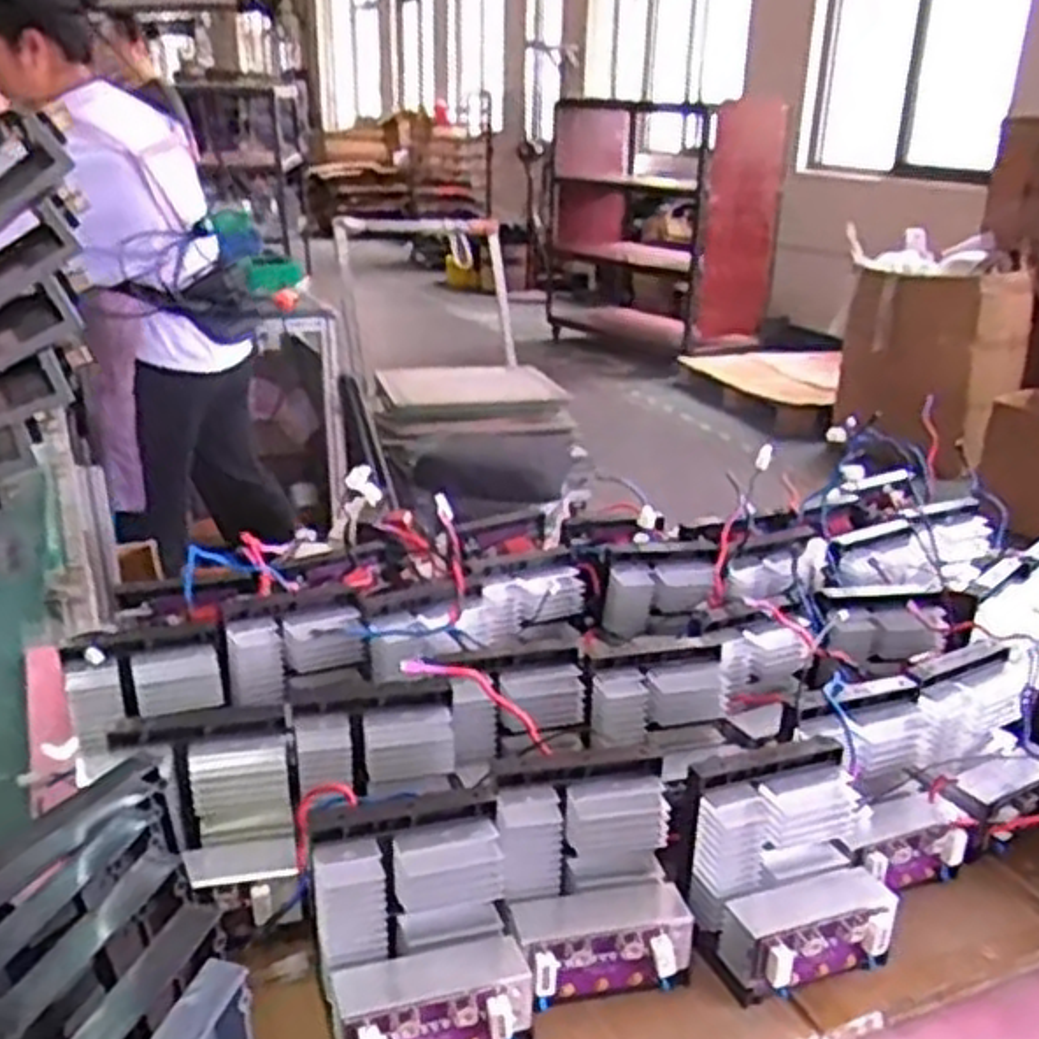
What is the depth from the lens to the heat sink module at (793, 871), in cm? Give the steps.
Edges: (746, 751), (817, 981)
Physical span across the line of sight: about 14.5 cm
Span in the image = sqrt((817 - 746)^2 + (981 - 751)^2) = 241 px
Focal length: about 1070 px
Distance = focal length * physical span / span in the image = 1070 * 14.5 / 241 = 64.4 cm
